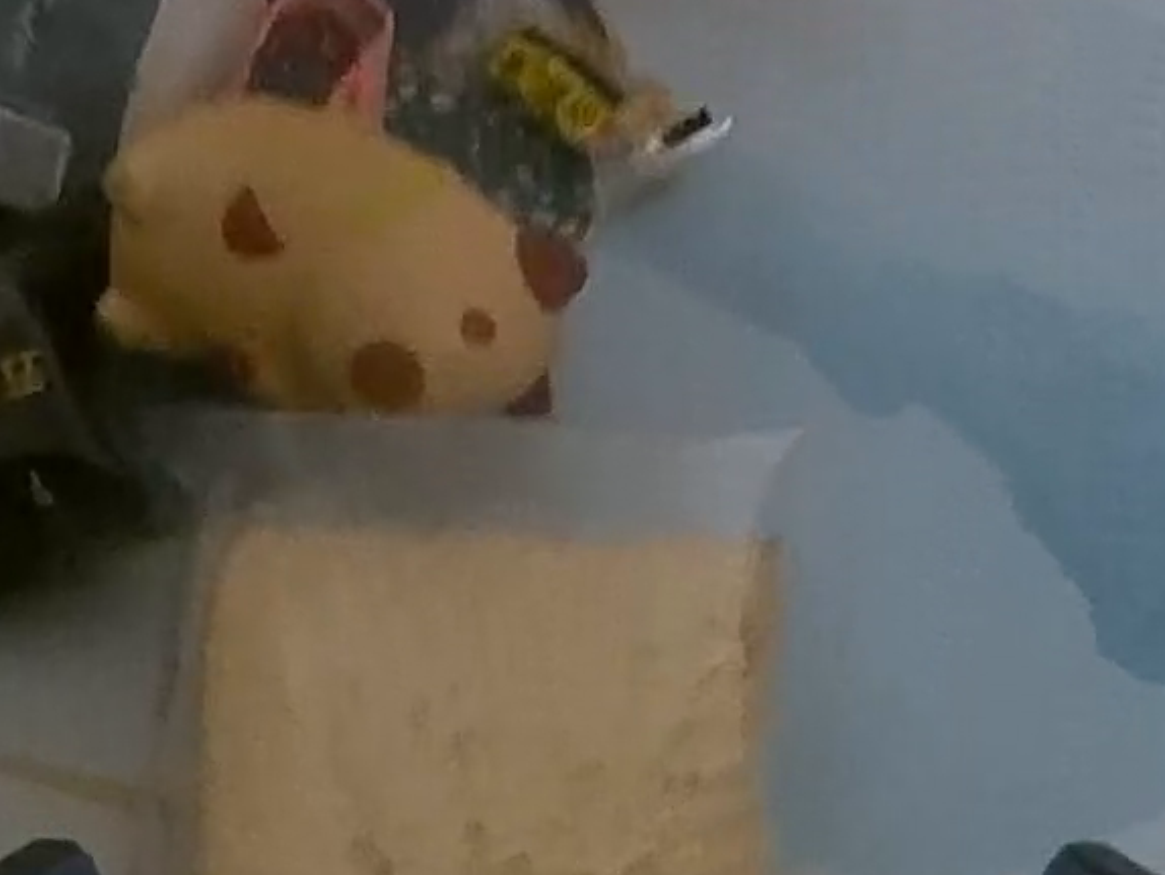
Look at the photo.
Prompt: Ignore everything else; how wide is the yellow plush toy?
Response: Around 4.5 centimetres across.

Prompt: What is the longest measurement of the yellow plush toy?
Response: Around 7.2 centimetres, longest side.

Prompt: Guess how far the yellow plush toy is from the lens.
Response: It's about 22.3 centimetres away.

